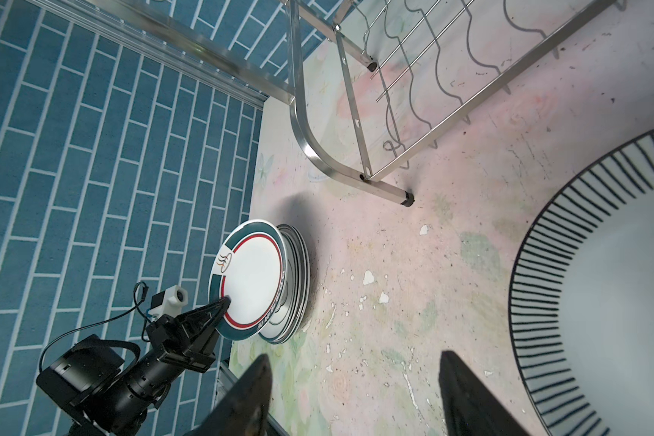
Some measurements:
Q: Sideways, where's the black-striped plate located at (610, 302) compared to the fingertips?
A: That's 16.1 centimetres to the right.
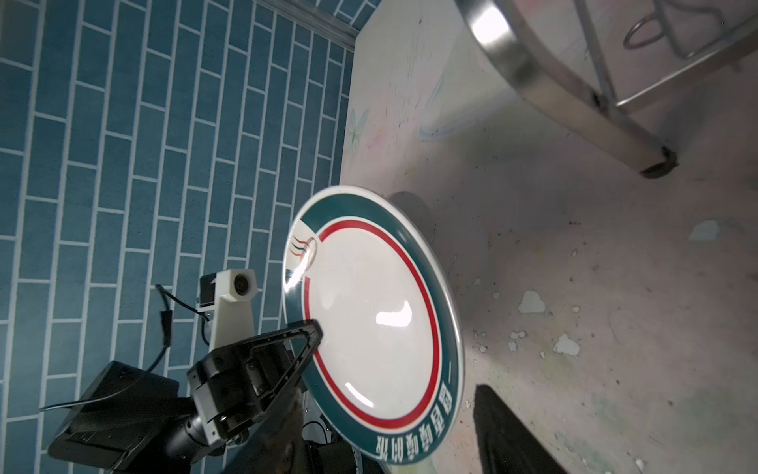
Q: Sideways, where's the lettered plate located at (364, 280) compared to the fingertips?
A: That's 1.5 centimetres to the left.
